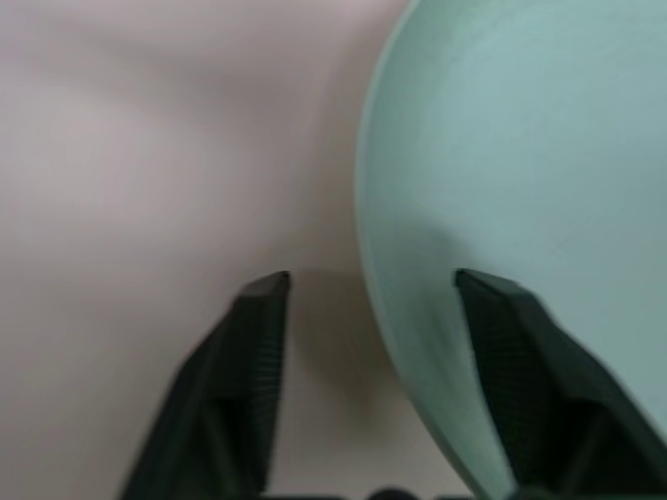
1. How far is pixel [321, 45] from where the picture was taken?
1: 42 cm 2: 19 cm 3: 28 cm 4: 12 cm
4
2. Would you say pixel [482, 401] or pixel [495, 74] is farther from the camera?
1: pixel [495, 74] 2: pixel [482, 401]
1
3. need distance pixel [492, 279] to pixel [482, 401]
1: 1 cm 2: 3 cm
2
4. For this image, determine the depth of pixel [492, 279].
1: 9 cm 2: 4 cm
1
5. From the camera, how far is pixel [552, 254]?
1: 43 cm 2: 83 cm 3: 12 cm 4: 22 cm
3
